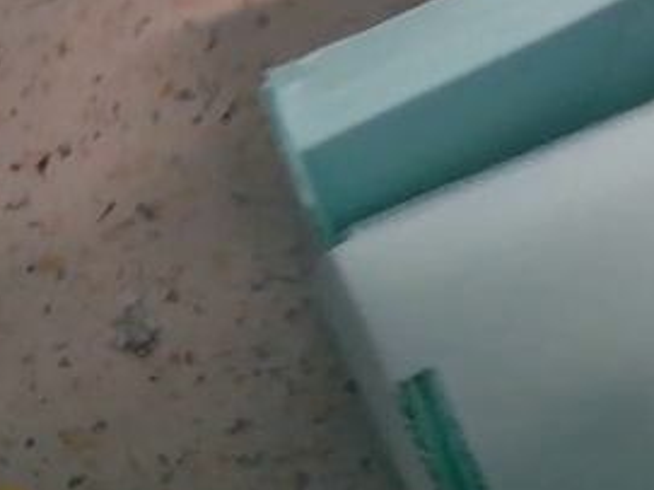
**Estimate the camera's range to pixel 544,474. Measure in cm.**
Roughly 10.8 centimetres

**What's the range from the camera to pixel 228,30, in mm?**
Roughly 168 millimetres

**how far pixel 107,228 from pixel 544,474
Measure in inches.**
Roughly 3.4 inches

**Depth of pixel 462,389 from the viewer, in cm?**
Roughly 10.9 centimetres

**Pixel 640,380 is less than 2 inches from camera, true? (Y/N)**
N

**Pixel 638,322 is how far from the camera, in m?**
Roughly 0.110 metres

